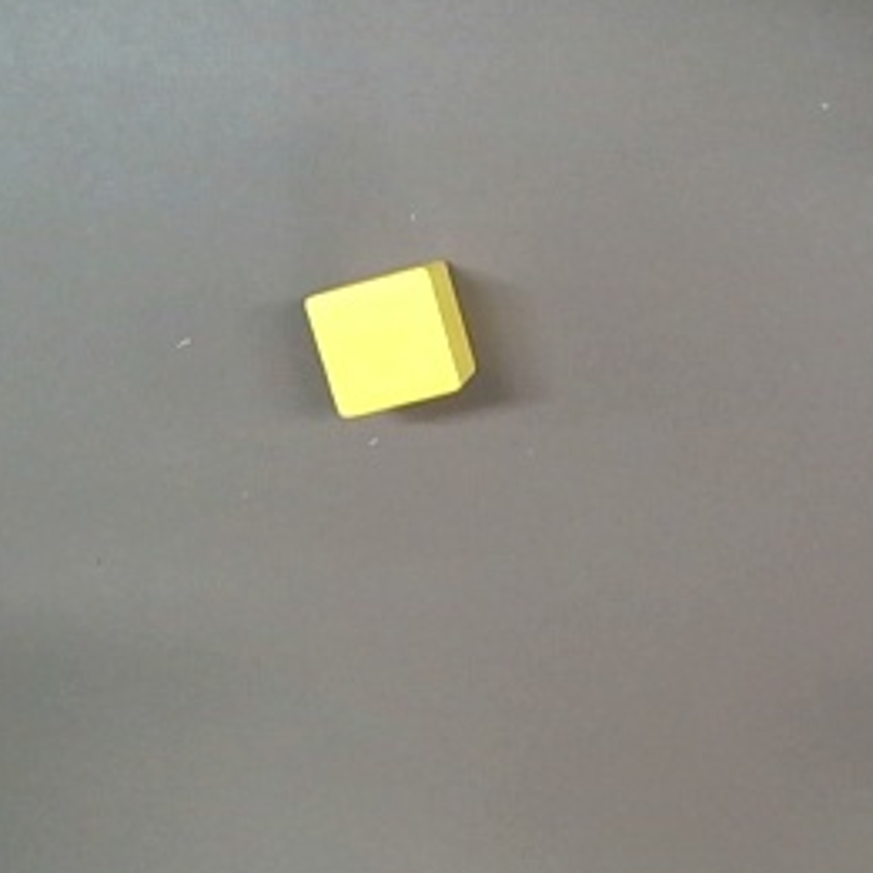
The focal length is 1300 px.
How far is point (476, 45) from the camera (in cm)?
51.7
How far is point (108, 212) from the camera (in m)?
0.534
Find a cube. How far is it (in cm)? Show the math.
Position in the image: (393, 339)
Edges: (375, 279), (411, 405)
Span in the image = √((411 − 375)² + (405 − 279)²) = 131 px
Real span ≈ 4.9 cm
Distance = focal length × real span / span in the image = 1300 × 4.9 / 131 = 48.6 cm
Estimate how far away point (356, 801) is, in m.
0.591
